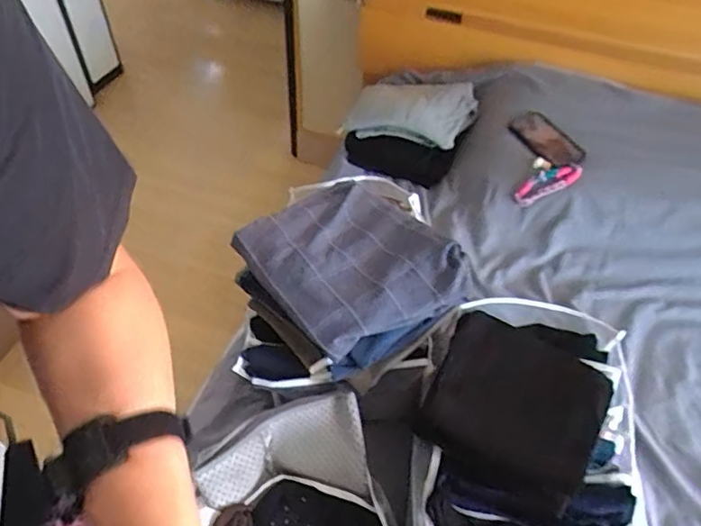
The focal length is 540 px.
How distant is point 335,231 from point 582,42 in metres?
1.346

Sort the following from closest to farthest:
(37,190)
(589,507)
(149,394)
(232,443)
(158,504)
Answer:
(37,190) → (158,504) → (149,394) → (589,507) → (232,443)

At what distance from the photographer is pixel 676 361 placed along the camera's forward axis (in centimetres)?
100.4

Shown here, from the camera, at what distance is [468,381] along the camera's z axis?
71.3cm

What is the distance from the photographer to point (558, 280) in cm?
115.0

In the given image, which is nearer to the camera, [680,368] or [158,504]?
[158,504]

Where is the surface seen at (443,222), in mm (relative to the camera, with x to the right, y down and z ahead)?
(211, -93, 1216)

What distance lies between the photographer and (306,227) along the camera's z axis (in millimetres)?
818

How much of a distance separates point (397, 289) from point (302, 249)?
0.151 m

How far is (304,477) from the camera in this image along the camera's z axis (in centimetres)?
72.8

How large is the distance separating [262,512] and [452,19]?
173.5cm

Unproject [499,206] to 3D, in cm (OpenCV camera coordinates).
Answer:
(32.5, -12.3, 117.2)

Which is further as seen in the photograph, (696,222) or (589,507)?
(696,222)

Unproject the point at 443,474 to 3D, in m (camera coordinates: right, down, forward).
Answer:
(0.112, 0.254, 0.647)

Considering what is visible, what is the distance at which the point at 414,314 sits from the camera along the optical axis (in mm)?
716

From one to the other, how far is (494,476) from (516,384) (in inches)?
5.48

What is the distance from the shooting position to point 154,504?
1.059ft

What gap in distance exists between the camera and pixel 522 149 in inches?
51.79

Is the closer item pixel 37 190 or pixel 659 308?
pixel 37 190

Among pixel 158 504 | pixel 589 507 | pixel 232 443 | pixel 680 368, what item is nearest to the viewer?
pixel 158 504

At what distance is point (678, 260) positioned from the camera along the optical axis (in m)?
1.147

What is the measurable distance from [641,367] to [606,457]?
1.338ft

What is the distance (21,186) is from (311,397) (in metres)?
0.529
